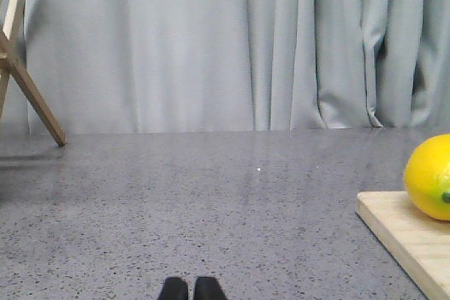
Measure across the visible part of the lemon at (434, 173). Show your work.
Actual size ≈ 6.4 cm
Opposite edges: (434, 137), (434, 218)
Apparent size = 218 - 137 = 81 px
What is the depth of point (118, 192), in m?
0.456
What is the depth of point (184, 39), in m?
0.652
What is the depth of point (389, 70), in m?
0.654
